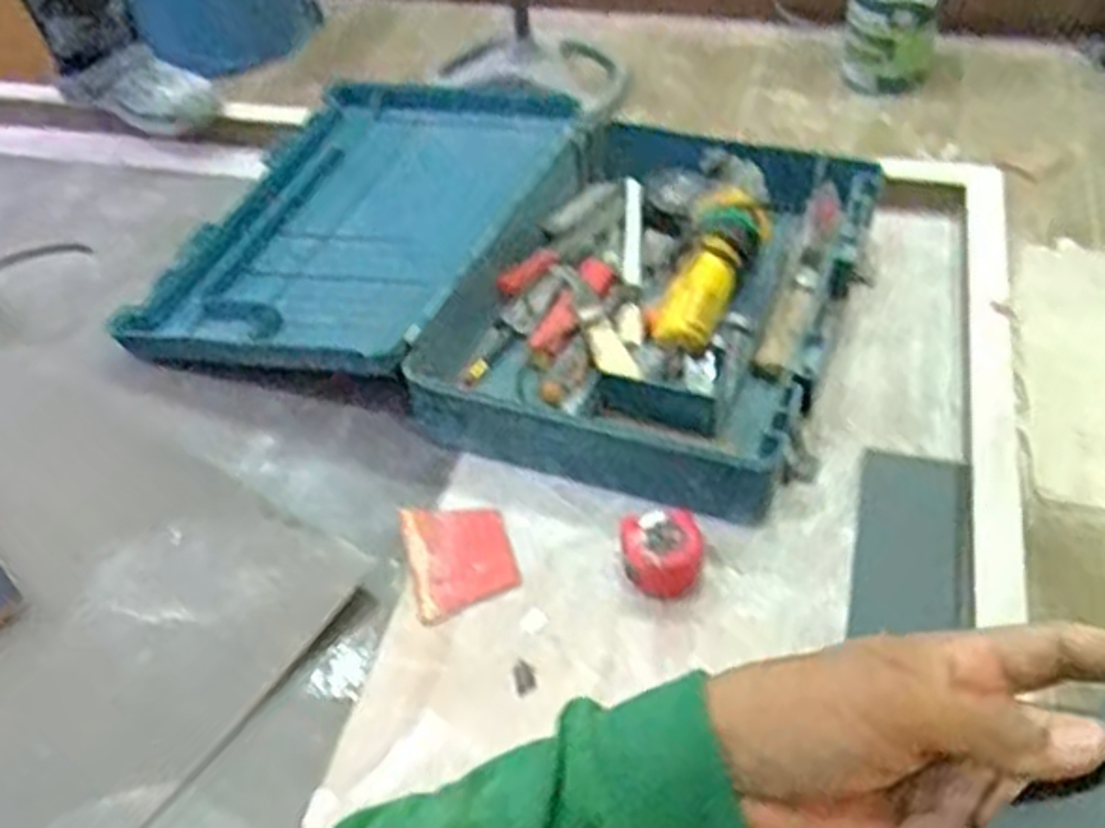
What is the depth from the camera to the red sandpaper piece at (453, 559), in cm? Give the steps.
Edge pixels: (414, 508), (437, 623)
Physical span parallel to the image plane ≈ 9.6 cm
Span in the image = sqrt((437 - 414)^2 + (623 - 508)^2) = 117 px
Focal length ≈ 1110 px
Depth = focal length * physical span / span in the image = 1110 * 9.6 / 117 = 91.1 cm
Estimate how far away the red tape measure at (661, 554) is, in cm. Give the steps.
Edge pixels: (665, 508), (665, 600)
Physical span parallel to the image plane ≈ 7.3 cm
Span in the image = 600 - 508 = 92 px
Depth = focal length * physical span / span in the image = 1110 * 7.3 / 92 = 88.1 cm
